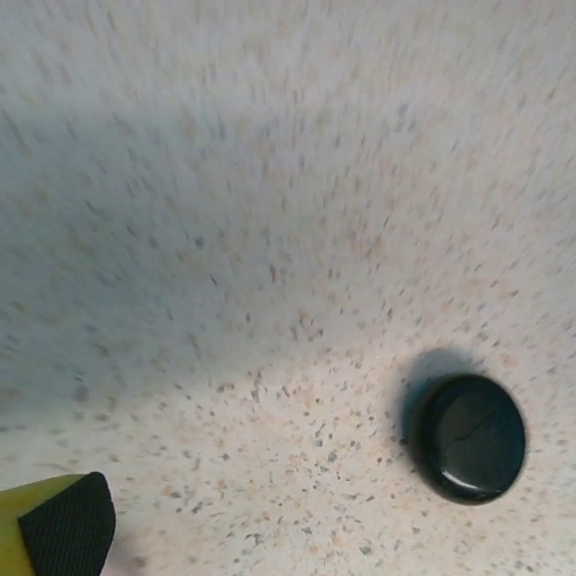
What's the range from the camera to the dark rounded lid? Reply in plain English. Answer: The camera is 0.185 m from the dark rounded lid.
is the dark rounded lid thinner than 0.02 m across
Reply YES or NO. Answer: NO
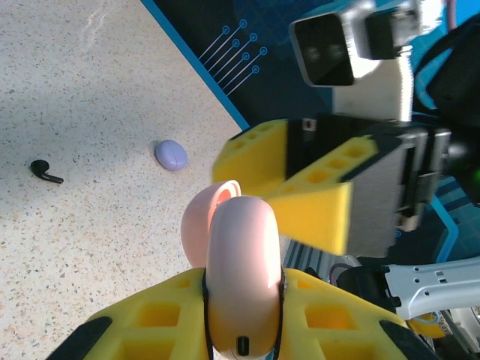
What's the range from the camera to the black earbud? Reply in plain English. Answer: The camera is 0.285 m from the black earbud.
is the lilac round case thinner than 0.07 m across
Reply YES or NO. Answer: YES
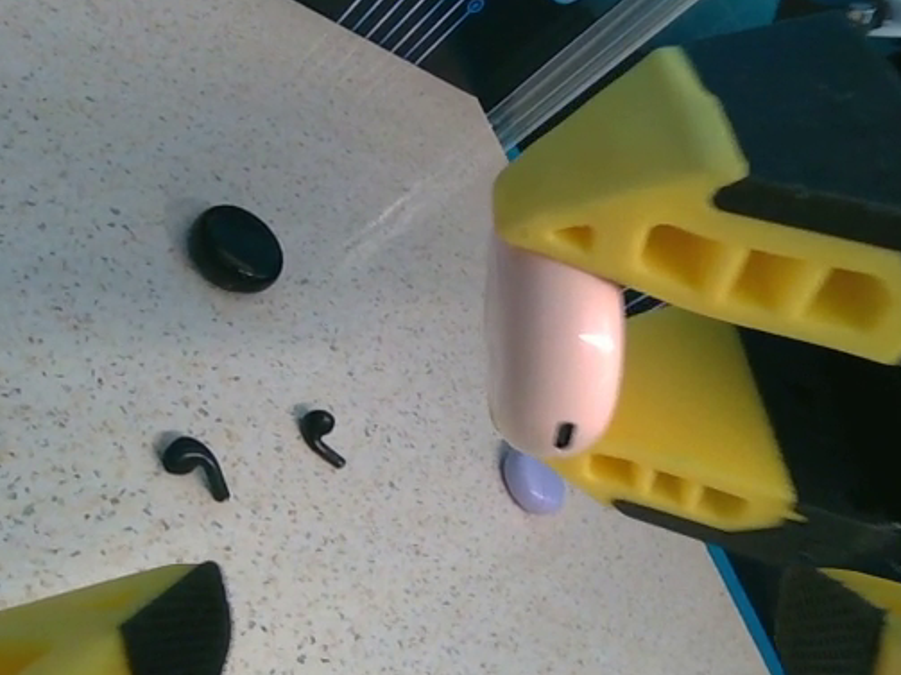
What's the range from the camera to the black round disc? Reply in plain English. Answer: The camera is 0.347 m from the black round disc.
is the black round disc thinner than 0.1 m across
Reply YES or NO. Answer: YES
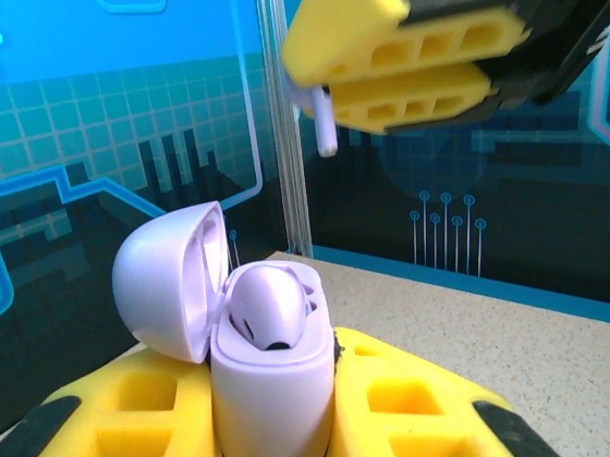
What's the range from the camera to the earbud? Reply in plain English. Answer: The camera is 0.065 m from the earbud.
